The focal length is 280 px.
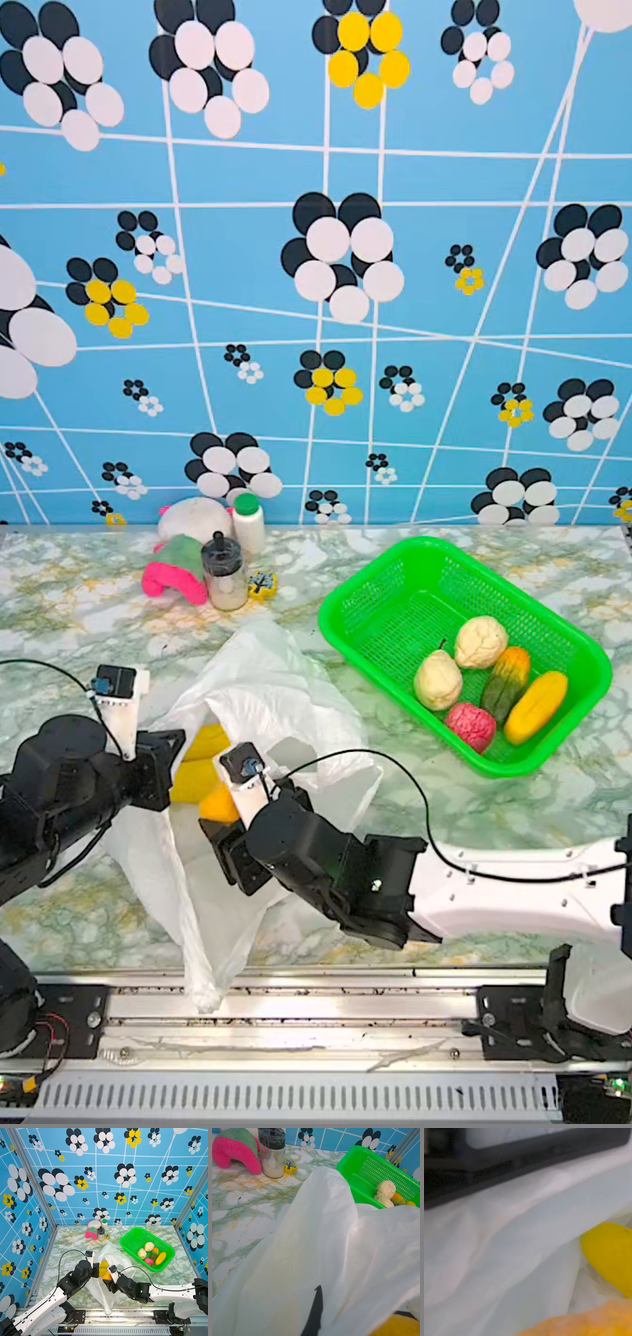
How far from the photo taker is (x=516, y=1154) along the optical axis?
90 mm

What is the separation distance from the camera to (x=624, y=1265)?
215 millimetres

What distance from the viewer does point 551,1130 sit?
0.097m

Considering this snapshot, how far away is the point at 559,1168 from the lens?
0.341 ft

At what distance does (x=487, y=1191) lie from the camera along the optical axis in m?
0.102

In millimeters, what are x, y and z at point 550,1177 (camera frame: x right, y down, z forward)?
(9, -19, 104)

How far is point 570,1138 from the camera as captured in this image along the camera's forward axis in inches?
3.73

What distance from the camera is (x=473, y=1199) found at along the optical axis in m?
0.102

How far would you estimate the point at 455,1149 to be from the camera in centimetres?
7.8

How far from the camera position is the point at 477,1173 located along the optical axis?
8.6 cm
